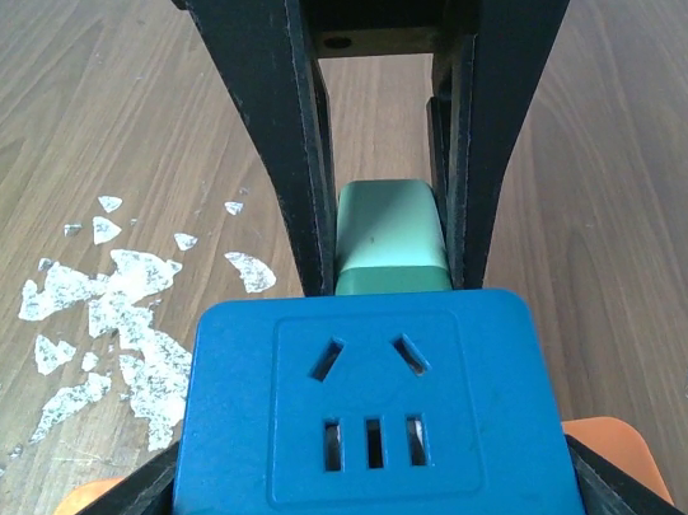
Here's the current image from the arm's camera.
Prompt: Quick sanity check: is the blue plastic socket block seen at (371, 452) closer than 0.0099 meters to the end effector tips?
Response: No

